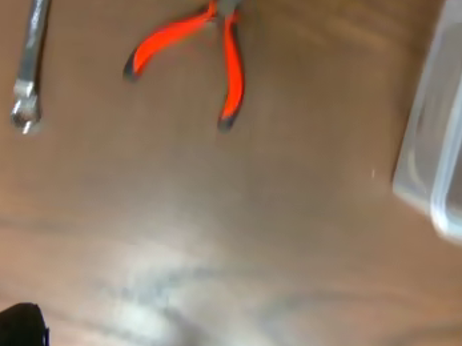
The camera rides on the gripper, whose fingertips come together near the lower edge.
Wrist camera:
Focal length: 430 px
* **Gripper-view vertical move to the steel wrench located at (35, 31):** Up
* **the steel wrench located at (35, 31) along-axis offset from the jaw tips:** 24.7 cm
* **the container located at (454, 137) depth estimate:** 23.6 cm
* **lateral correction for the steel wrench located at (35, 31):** Left: 15.8 cm
